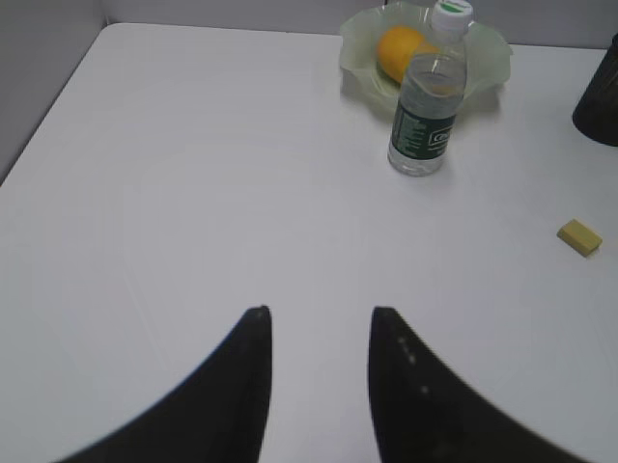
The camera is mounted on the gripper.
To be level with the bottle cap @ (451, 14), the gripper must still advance 0.317 m.
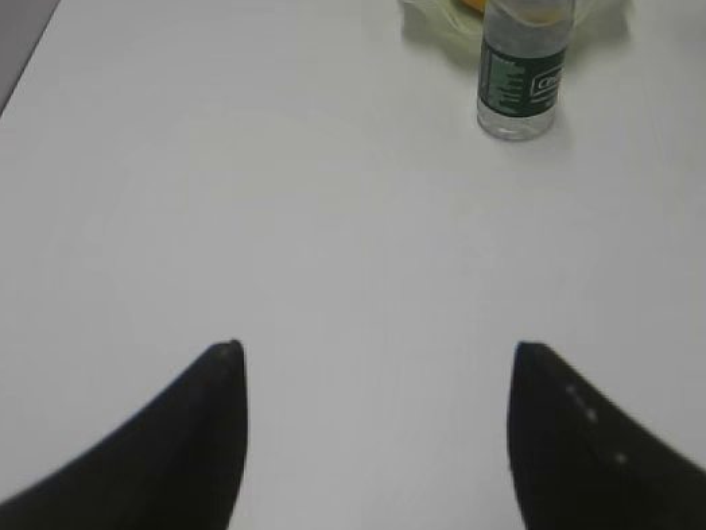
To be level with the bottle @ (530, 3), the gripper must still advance 0.344 m.
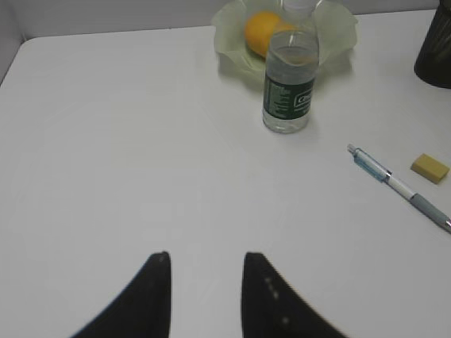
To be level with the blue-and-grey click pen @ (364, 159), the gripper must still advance 0.331 m.
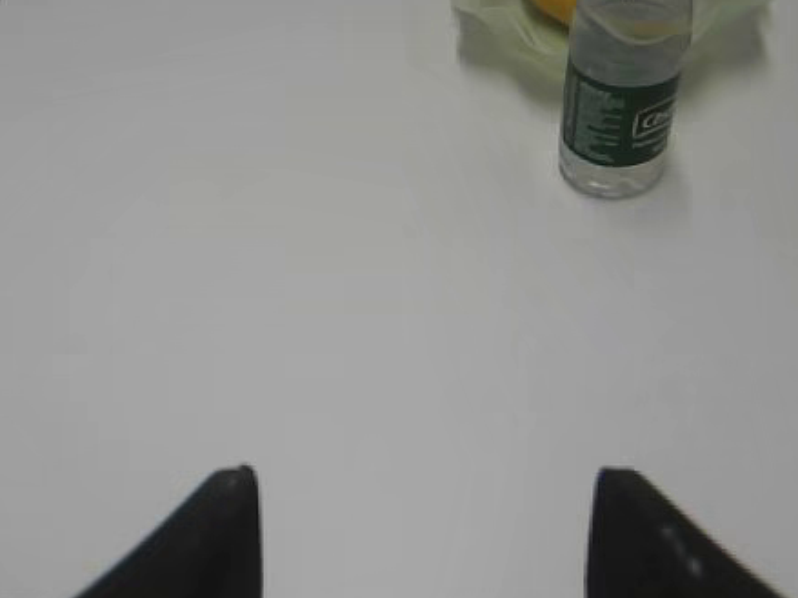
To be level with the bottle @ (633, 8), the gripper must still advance 0.342 m.
